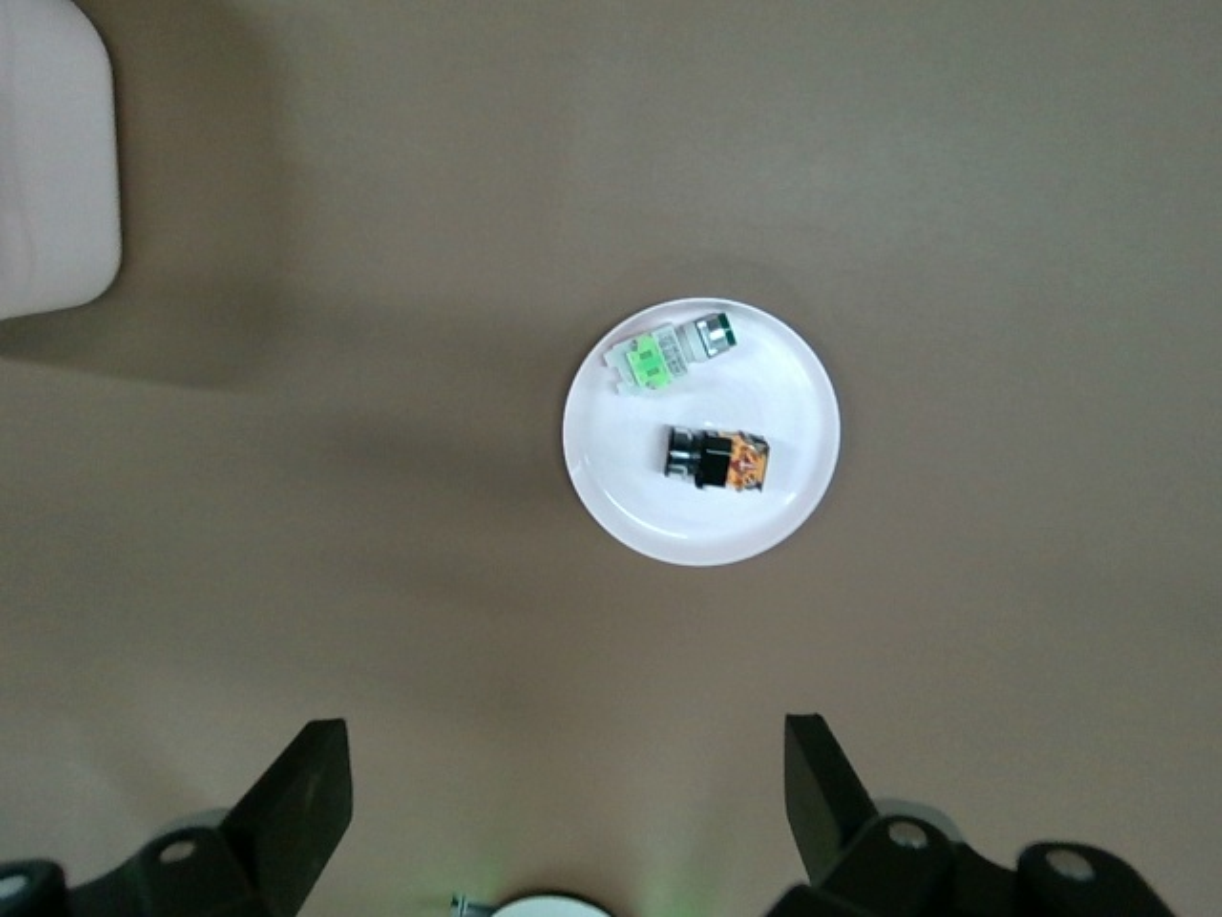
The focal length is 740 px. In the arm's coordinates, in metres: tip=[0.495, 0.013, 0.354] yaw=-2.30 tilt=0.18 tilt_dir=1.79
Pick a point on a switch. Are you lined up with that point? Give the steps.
Switch: at (720, 461)
Spot straight below the gripper: (649, 412)
Error right in the picture ≈ 0.049 m
Error up in the picture ≈ -0.028 m
Picture right, in the arm's axes = (cos(yaw), sin(yaw)) = (cos(-2.30), sin(-2.30)) = (-0.666, -0.746)
Picture up, in the arm's axes = (-sin(yaw), cos(yaw)) = (0.746, -0.666)
Move = error right × picture right + error up × picture up = 0.049 × (-0.666, -0.746) + (-0.028) × (0.746, -0.666) = (-0.054, -0.018) m
New position = tip + move = (0.495, 0.013) + (-0.054, -0.018) = (0.441, -0.005) m
Distance to move = √((-0.054)² + (-0.018)²) = 0.057 m
Lined up (within 0.02 m)? 0.057 ≥ 0.02, so no
